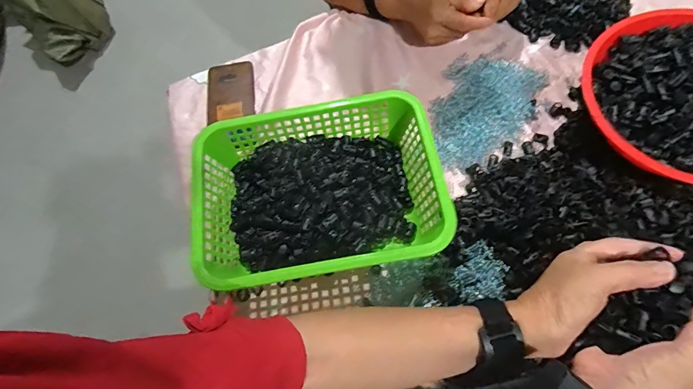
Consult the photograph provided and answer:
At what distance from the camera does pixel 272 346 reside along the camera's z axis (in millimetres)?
296

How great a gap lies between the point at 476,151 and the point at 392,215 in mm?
152

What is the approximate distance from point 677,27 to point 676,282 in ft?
1.193

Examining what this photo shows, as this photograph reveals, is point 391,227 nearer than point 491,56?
Yes

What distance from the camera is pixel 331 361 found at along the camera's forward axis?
0.986 ft

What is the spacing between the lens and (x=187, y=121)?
1.817 ft

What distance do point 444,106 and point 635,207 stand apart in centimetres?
26.6

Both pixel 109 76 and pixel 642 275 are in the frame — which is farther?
pixel 109 76

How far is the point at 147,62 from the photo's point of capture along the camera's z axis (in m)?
1.179

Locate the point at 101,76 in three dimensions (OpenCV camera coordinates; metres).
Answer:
(-0.738, -0.356, 1.107)

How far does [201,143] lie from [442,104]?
343mm

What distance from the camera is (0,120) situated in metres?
1.029

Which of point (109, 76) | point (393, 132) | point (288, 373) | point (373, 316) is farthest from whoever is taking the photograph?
point (109, 76)

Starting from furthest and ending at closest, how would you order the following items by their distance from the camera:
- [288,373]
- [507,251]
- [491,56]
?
1. [491,56]
2. [507,251]
3. [288,373]

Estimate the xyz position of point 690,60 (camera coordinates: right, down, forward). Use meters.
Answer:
(0.398, -0.155, 0.424)

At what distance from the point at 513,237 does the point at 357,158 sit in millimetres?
221

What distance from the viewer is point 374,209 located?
0.465m

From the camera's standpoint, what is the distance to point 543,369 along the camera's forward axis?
0.935 ft

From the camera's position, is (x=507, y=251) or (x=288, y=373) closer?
(x=288, y=373)

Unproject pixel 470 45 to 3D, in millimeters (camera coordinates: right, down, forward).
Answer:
(198, -237, 585)

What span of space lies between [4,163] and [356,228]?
1249 mm

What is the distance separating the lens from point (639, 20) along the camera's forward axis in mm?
476

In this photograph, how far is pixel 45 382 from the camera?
0.551ft
